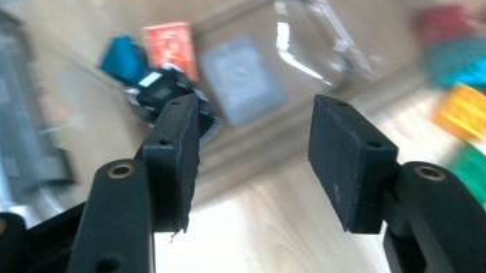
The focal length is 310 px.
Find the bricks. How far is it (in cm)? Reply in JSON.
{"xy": [471, 111], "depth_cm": 22.7}
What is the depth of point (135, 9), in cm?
28.9
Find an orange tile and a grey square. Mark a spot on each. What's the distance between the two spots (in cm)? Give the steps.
Orange tile: pixel (170, 45), depth ≈ 24.5 cm
Grey square: pixel (240, 78), depth ≈ 26.2 cm
Difference across the image ≈ 6.1 cm
Depth difference = 26.2 - 24.5 = 1.7 cm
Straight-line distance = √(difference across the image² + depth difference²) = √(6.1² + 1.7²) = 6.3 cm
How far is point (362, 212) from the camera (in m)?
0.077
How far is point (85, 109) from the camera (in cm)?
26.7
